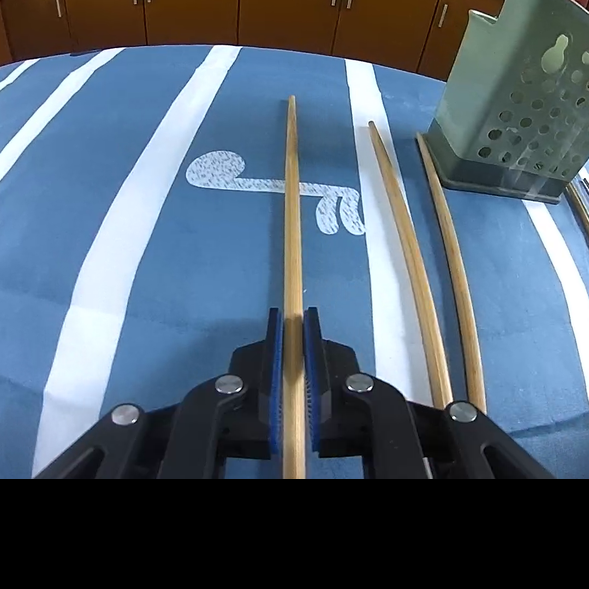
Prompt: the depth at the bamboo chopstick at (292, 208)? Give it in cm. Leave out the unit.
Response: 16.4

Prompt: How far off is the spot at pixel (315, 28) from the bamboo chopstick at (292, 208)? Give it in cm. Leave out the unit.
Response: 121.8

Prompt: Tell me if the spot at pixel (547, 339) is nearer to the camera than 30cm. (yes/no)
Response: Yes.

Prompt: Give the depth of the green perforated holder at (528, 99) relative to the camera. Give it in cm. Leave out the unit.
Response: 14.1

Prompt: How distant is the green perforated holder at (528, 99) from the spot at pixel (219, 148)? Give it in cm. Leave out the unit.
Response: 18.3

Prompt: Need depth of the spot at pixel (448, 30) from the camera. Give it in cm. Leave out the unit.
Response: 105.5

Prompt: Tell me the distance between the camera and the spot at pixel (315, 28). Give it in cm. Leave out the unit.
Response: 109.3

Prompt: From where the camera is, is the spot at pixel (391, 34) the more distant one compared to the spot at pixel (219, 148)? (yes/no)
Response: Yes.

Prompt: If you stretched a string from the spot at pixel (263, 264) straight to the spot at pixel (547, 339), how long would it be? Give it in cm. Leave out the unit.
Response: 15.4

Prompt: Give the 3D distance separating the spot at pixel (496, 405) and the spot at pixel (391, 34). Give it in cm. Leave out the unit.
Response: 134.6

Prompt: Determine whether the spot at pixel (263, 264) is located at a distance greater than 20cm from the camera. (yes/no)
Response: No.

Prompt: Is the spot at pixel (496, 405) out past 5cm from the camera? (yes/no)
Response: Yes.

